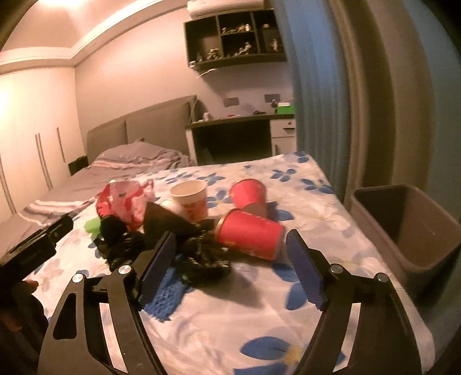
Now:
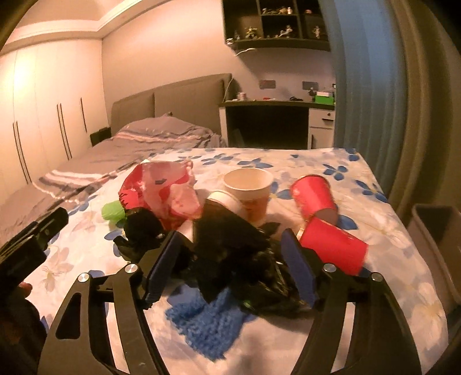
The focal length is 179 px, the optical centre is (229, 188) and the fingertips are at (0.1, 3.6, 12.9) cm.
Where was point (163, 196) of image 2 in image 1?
[127, 206]
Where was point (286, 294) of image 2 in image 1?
[210, 267]
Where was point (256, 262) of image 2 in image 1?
[188, 246]
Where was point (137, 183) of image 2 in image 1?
[107, 197]
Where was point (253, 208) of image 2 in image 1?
[193, 210]
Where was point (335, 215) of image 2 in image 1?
[265, 208]
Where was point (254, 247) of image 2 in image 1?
[187, 235]
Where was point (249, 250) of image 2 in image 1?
[183, 237]
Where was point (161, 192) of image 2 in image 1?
[126, 203]
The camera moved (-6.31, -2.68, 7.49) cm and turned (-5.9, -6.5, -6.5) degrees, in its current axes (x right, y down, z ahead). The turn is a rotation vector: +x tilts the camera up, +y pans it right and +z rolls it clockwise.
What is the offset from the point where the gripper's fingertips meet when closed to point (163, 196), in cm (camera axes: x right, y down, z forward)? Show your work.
In image 1: (127, 206)
Lens distortion: too large to triangulate
Depth by eye ≈ 21.3 cm
Right of the camera ≈ -8.3 cm
Down from the camera ≈ 0.9 cm
From the fingertips = (right, down, depth) − fingertips = (-8.3, 0.9, 21.3) − (0.1, 3.6, 12.9) = (-8.4, -2.7, 8.4) cm
Between the fingers? no
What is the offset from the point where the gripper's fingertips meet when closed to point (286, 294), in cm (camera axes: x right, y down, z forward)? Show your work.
In image 1: (210, 267)
Lens distortion: too large to triangulate
Depth by eye ≈ 13.6 cm
Right of the camera ≈ 5.2 cm
Down from the camera ≈ 9.7 cm
From the fingertips = (right, down, depth) − fingertips = (5.2, 9.7, 13.6) − (0.1, 3.6, 12.9) = (5.1, 6.1, 0.7) cm
Between the fingers? no
